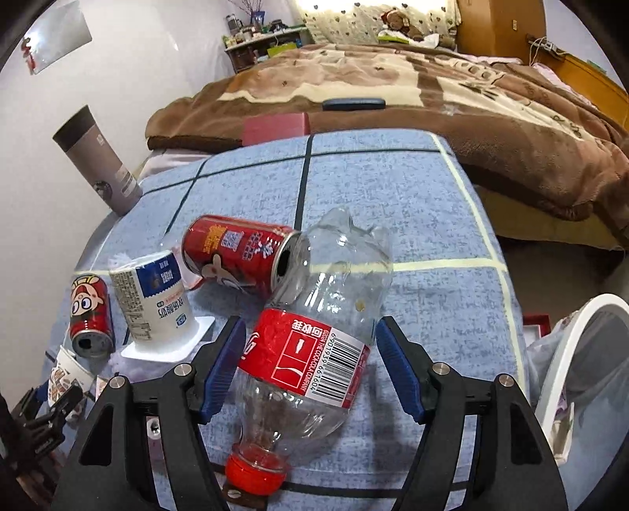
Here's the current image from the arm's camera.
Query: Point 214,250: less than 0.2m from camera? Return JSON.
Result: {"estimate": true}
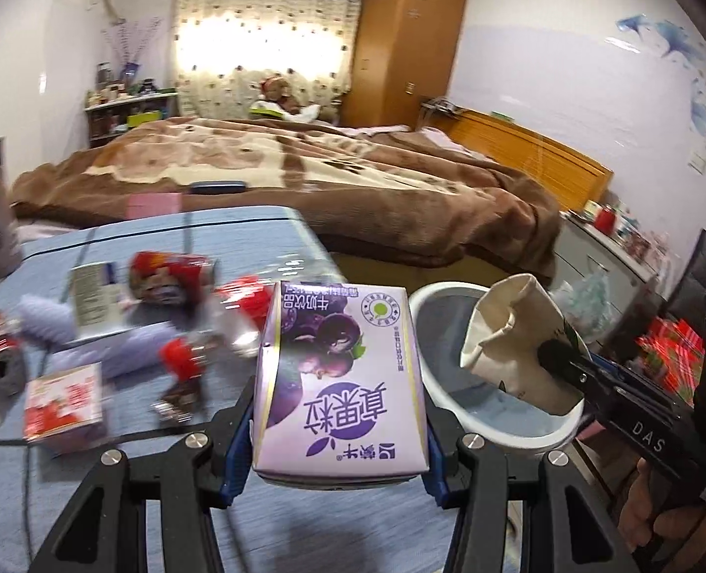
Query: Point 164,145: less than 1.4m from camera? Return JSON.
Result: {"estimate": true}
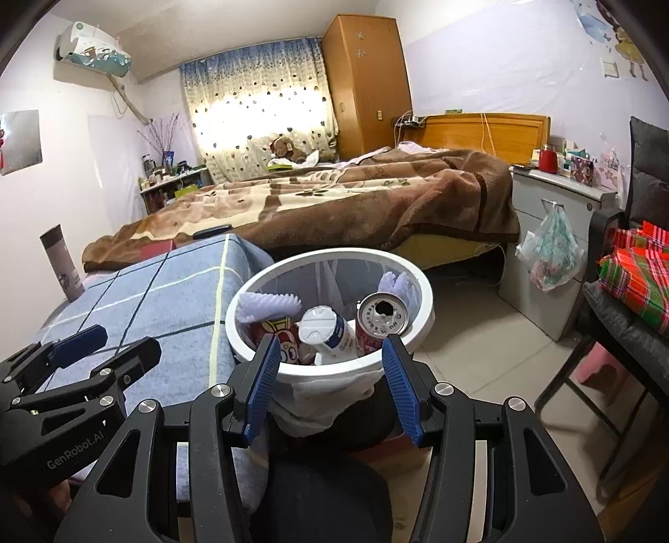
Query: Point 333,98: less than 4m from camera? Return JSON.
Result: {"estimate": true}
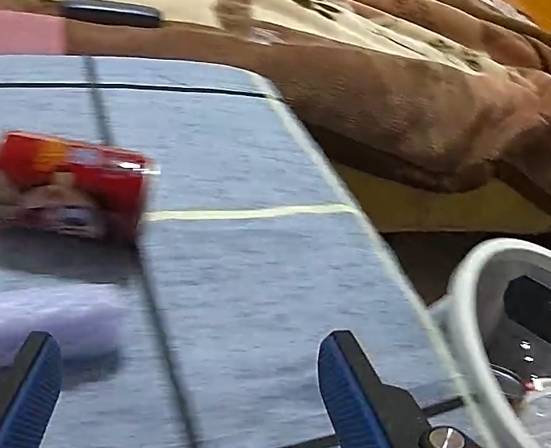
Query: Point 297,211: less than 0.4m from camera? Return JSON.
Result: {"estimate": true}
